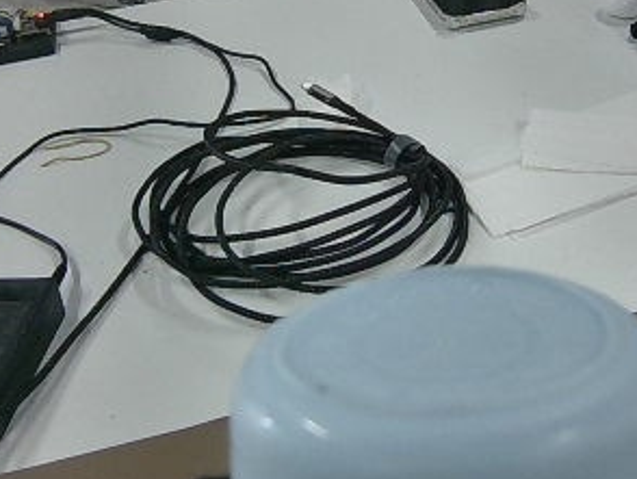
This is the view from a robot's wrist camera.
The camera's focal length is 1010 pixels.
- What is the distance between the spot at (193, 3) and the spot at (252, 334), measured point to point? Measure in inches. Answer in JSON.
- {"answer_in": 20.4}
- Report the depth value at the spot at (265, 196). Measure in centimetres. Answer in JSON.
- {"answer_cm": 71.1}
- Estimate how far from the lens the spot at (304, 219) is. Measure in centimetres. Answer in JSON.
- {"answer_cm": 68.5}
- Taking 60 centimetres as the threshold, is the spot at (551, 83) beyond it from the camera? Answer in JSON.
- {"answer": true}
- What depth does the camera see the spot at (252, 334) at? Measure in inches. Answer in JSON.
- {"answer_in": 23.8}
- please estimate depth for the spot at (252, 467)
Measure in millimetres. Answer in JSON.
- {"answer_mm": 123}
